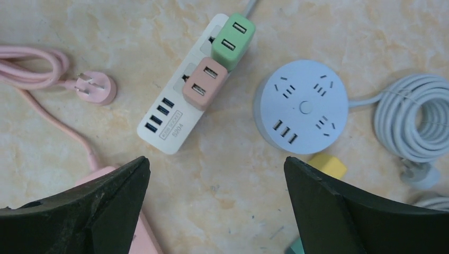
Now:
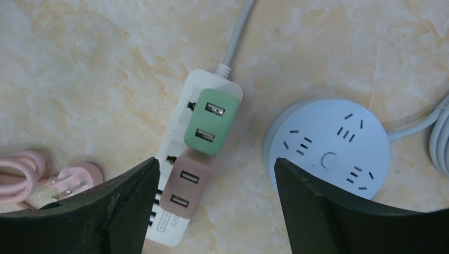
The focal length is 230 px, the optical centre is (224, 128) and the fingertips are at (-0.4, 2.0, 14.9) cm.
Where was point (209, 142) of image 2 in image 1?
[230, 50]
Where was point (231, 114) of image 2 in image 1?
[249, 35]
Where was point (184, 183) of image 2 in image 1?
[205, 76]
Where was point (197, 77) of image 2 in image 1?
[220, 19]
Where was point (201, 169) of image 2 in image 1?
[220, 68]
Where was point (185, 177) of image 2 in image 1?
[207, 72]
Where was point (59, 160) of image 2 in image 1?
[80, 68]
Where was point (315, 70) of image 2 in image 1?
[302, 45]
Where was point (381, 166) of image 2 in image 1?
[341, 121]
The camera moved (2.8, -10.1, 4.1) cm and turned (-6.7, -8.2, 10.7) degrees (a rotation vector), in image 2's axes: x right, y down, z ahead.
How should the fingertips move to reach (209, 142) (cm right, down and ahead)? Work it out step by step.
Same point in image 1: (230, 50)
Lens distortion: small
With the camera's turn undone = (230, 50) rotated by (6.7, 8.2, -10.7) degrees = (246, 15)
Parallax in y = 15 - 142 = -127 px
Pixels from centre = 15 - 128 = -113 px
Depth = (focal length * move down - pixels from centre * move ahead) / parallax = (230 * (-10.1) - (-113) * 4.1) / (-127) = (-2323 - (-463.3)) / (-127) = -1859.7 / (-127) = 14.6 cm
Right of the camera = (x - centre x) * depth / focal length = (209 - 224) * 14.6 / 230 = -1.0 cm
Down from the camera = (y - centre y) * depth / focal length = (142 - 128) * 14.6 / 230 = 0.9 cm
Offset = (right, down, depth) - fingertips = (-1.0, 0.9, 14.6) - (-0.4, 2.0, 14.9) = (-0.6, -1.1, -0.3) cm
Would the fingertips close on that exact spot? maybe
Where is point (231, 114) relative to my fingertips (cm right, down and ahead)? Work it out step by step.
Same point in image 1: (249, 35)
Lens distortion: small
With the camera's turn undone = (249, 35) rotated by (6.7, 8.2, -10.7) degrees = (263, -7)
Parallax in y = -7 - 114 = -121 px
Pixels from centre = -7 - 128 = -135 px
Depth = (focal length * move down - pixels from centre * move ahead) / parallax = (230 * (-10.1) - (-135) * 4.1) / (-121) = (-2323 - (-553.5)) / (-121) = -1769.5 / (-121) = 14.6 cm
Right of the camera = (x - centre x) * depth / focal length = (231 - 224) * 14.6 / 230 = 0.4 cm
Down from the camera = (y - centre y) * depth / focal length = (114 - 128) * 14.6 / 230 = -0.9 cm
Offset = (right, down, depth) - fingertips = (0.4, -0.9, 14.6) - (-0.4, 2.0, 14.9) = (0.8, -2.9, -0.3) cm
Would the fingertips close on that exact spot? no
